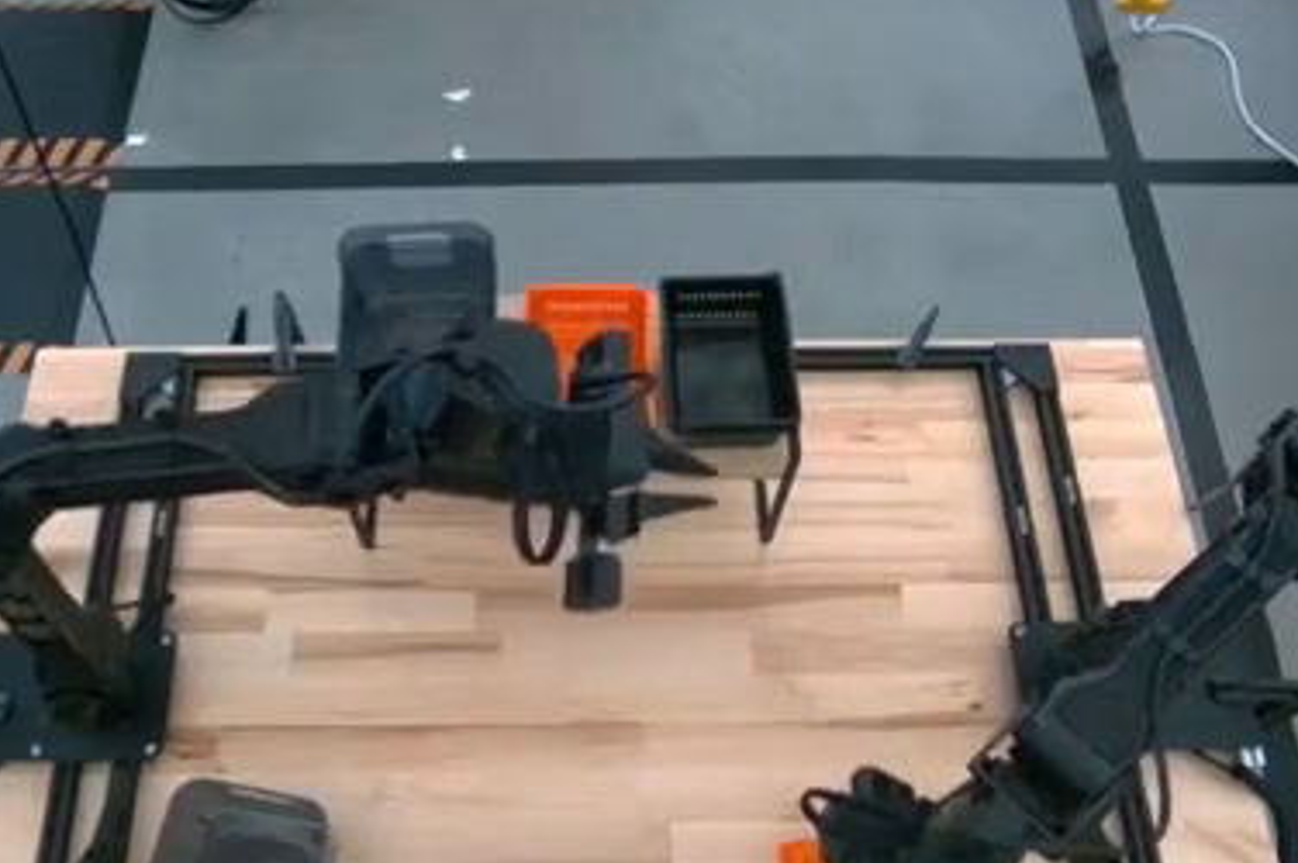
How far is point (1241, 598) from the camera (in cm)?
66.6
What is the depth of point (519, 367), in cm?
60.4
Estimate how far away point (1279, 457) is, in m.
0.688
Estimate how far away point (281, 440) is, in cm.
63.4
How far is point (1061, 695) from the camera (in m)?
0.698
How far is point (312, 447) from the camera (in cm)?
62.9
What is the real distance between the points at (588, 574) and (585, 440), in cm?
8.5
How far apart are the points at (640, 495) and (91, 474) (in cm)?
32.5
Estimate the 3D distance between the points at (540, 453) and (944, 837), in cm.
34.1
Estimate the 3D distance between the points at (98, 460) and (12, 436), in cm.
5.4
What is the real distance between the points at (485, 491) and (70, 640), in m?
0.392
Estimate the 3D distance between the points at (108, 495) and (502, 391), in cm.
25.0
